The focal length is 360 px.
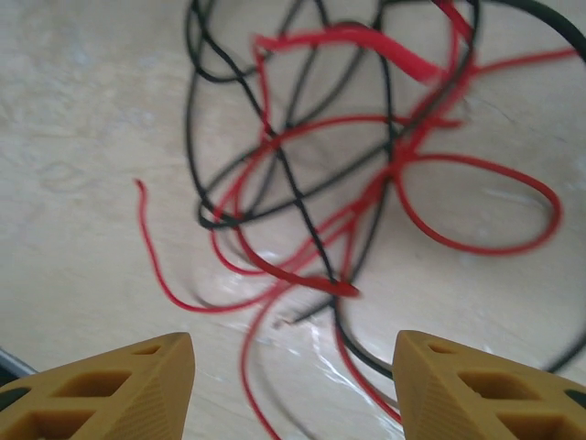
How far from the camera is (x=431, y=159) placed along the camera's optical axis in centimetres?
16.3

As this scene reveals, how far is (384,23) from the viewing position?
0.167 meters

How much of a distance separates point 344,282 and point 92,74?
0.650 feet

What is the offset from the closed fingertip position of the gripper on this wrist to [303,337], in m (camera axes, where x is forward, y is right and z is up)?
(0.093, 0.006, -0.028)

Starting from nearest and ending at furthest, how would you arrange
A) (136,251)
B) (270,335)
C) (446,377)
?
(446,377), (270,335), (136,251)

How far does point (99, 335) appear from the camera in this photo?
231mm

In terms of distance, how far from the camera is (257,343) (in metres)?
0.195

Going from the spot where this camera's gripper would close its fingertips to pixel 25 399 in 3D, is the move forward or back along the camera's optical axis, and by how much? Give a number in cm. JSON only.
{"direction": "back", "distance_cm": 3.2}

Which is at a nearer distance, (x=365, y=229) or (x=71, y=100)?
(x=365, y=229)

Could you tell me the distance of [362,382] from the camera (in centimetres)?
17.7

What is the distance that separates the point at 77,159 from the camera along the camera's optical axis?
0.229 meters

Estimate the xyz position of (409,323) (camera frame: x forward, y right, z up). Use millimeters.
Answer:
(170, 56, -50)

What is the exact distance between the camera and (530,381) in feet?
0.215

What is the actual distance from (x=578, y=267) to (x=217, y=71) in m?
0.193

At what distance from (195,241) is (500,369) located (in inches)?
6.50

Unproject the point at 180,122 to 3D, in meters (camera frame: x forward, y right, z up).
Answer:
(0.204, -0.062, 0.054)

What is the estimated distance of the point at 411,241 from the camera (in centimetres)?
16.8

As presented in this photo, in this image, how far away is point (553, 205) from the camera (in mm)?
149

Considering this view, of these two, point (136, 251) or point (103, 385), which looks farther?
point (136, 251)

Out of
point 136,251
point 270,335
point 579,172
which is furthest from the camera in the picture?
point 136,251

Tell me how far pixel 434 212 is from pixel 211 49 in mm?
144

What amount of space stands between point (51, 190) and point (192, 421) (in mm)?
173

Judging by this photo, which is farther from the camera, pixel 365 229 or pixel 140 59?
pixel 140 59

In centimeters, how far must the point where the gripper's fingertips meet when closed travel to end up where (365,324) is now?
9.2

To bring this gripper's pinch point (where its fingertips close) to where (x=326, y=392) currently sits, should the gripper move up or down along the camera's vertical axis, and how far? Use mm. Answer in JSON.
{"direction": "down", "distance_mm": 56}

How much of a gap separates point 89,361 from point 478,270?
152mm

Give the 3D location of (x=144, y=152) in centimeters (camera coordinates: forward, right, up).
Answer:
(21.3, -8.7, 3.9)
